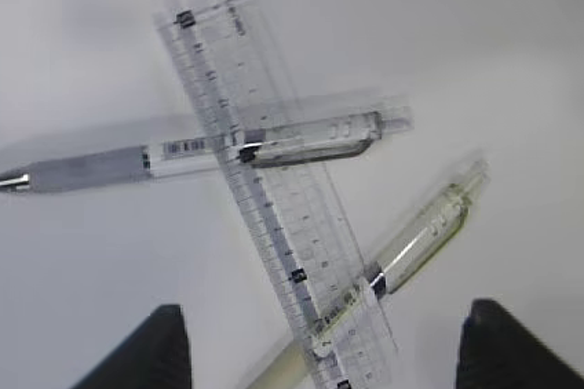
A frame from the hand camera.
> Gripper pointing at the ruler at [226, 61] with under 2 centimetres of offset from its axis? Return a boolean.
false
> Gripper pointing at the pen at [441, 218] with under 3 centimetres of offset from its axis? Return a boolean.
false
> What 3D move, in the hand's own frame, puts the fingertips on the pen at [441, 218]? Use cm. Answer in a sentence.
Shift 4.8 centimetres to the right, 4.7 centimetres down and 12.7 centimetres forward.
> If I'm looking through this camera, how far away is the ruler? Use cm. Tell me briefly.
The camera is separated from the ruler by 24.0 centimetres.
